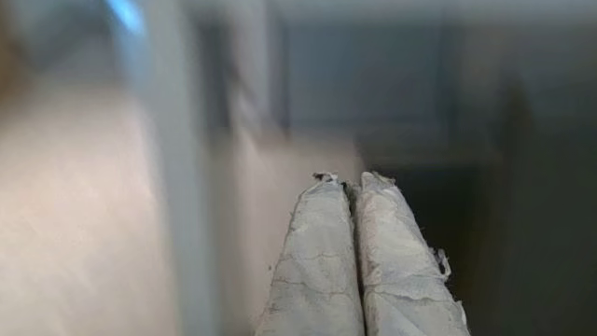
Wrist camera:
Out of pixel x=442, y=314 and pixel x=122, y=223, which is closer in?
Pixel x=442, y=314.

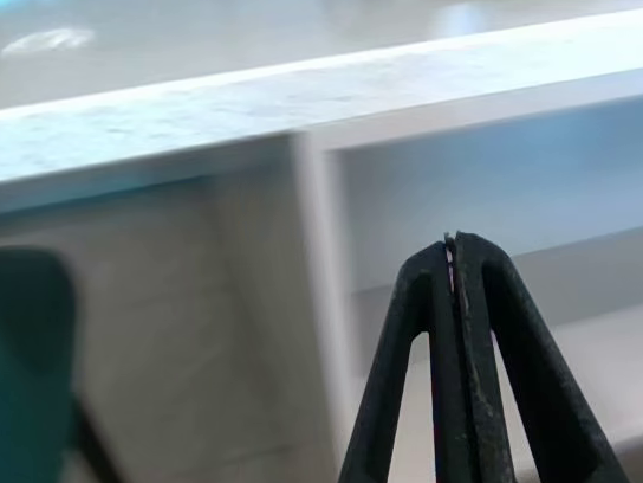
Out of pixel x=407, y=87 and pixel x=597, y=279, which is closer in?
Pixel x=407, y=87.

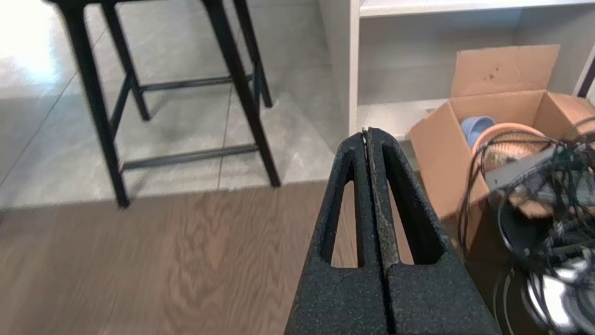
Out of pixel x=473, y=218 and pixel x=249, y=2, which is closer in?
Pixel x=473, y=218.

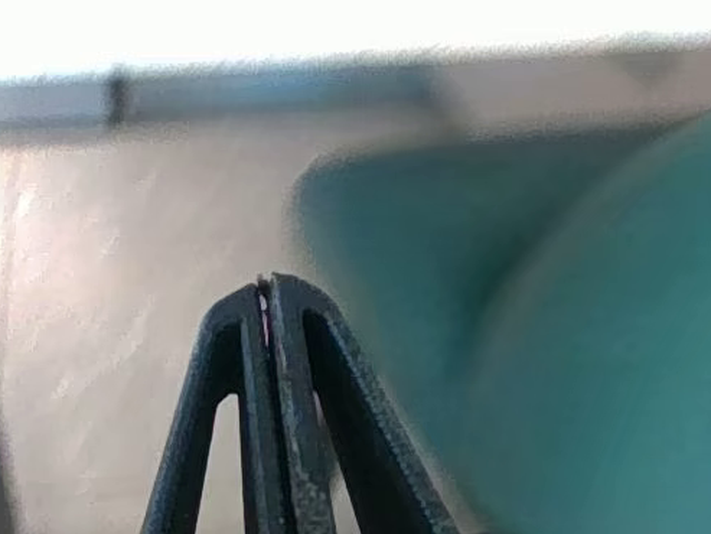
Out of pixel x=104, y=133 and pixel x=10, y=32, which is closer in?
Pixel x=10, y=32.

